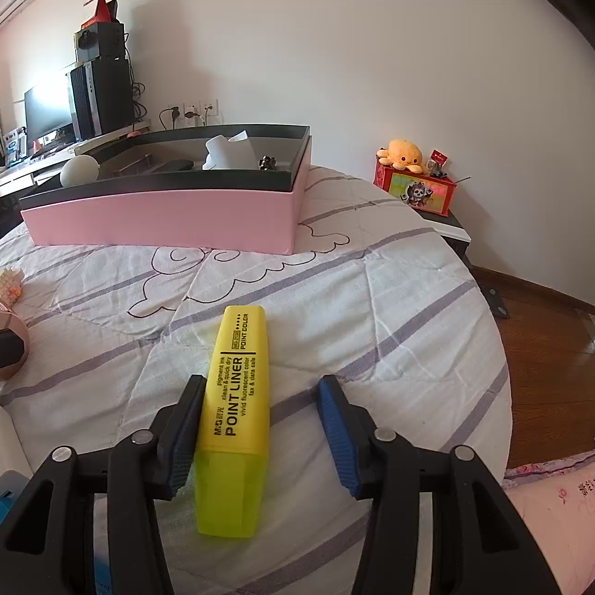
[request] Planning a pinch grasp on the yellow highlighter near 232,452: how wide is it?
[reply] Approx. 23 millimeters.
[request] Please report the distance between the lens and the pink box near 216,218.
[reply] Approx. 183 millimeters.
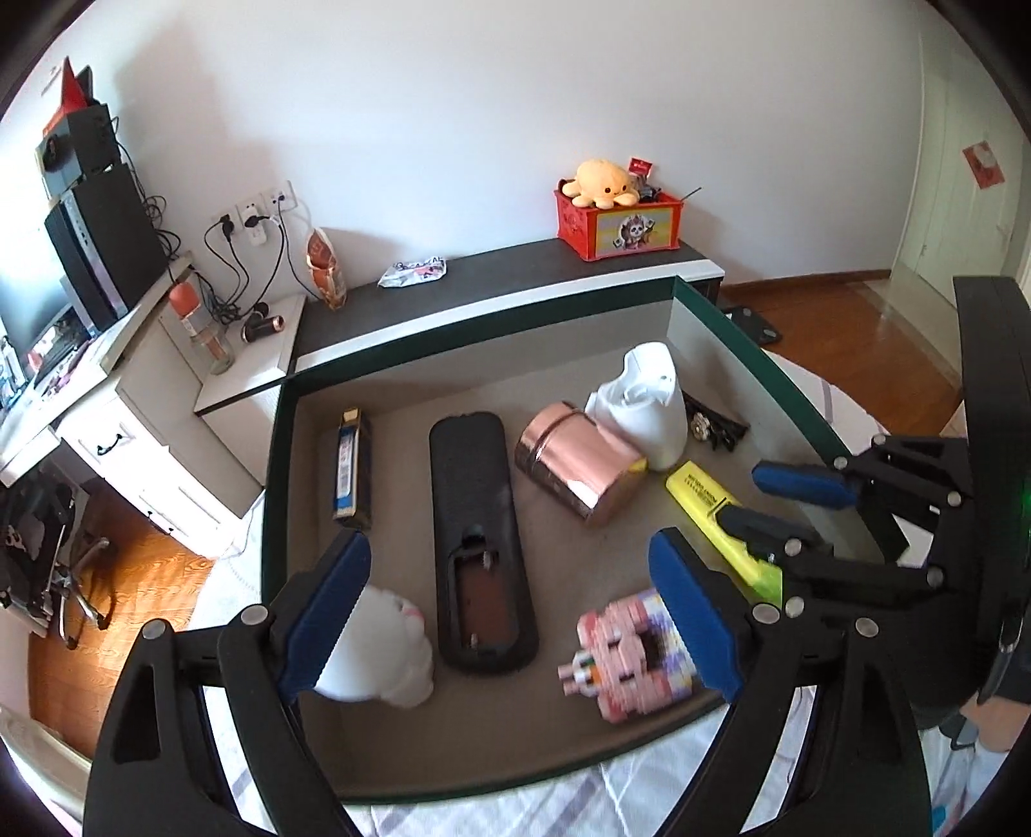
[request] Planning a pinch grasp on the rose-gold cylinder near 564,451: how wide is it?
[reply] Approx. 39 millimeters.
[request] Please report the distance between the lens and the yellow highlighter near 689,483.
[reply] Approx. 195 millimeters.
